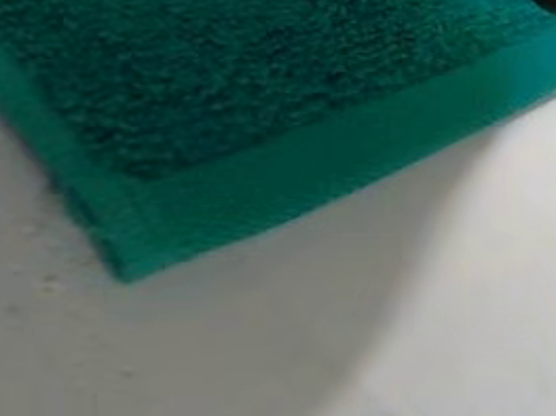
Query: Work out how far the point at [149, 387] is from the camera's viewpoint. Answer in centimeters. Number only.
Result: 10.8
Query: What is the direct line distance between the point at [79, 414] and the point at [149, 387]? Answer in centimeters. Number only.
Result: 1.0
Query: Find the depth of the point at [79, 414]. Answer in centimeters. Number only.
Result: 10.2
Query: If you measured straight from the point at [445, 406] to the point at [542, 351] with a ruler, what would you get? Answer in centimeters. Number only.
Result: 2.5
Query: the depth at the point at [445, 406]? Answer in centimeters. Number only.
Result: 12.7
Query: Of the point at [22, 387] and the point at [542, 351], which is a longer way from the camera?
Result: point at [542, 351]
